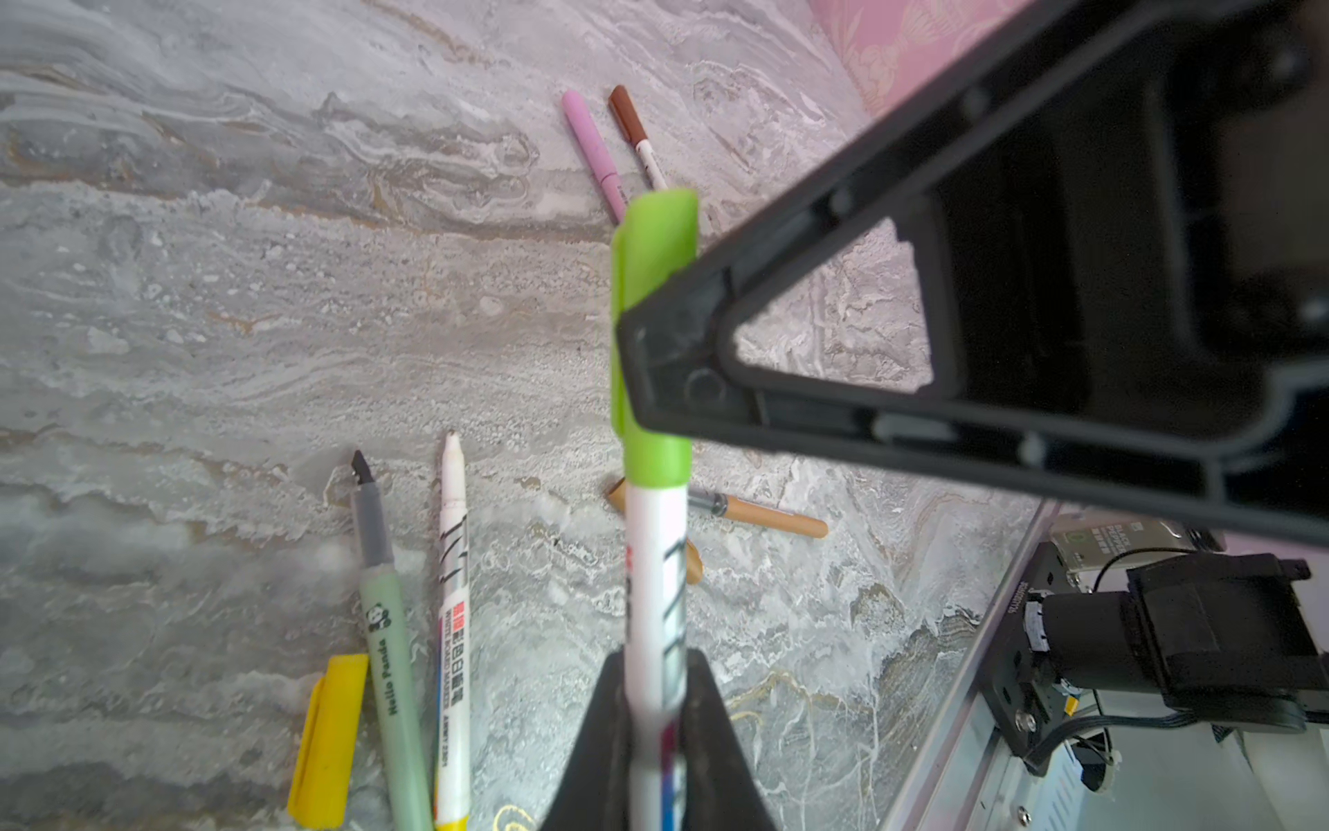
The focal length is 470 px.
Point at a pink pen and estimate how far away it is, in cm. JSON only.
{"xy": [574, 105], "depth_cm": 29.1}
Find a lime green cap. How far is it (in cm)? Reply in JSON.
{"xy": [657, 232], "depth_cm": 6.8}
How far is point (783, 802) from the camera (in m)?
0.220
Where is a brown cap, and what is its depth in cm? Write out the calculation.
Position in the image: (625, 113)
Edge pixels: (614, 89), (638, 142)
Size in pixels = √((638 - 614)² + (142 - 89)²) = 58 px
Real size ≈ 3.9 cm
Distance = focal length × real size / size in pixels = 470 × 3.9 / 58 = 31.6 cm
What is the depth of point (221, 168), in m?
0.183
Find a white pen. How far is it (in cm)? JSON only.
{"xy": [454, 546], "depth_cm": 17.3}
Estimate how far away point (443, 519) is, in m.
0.176
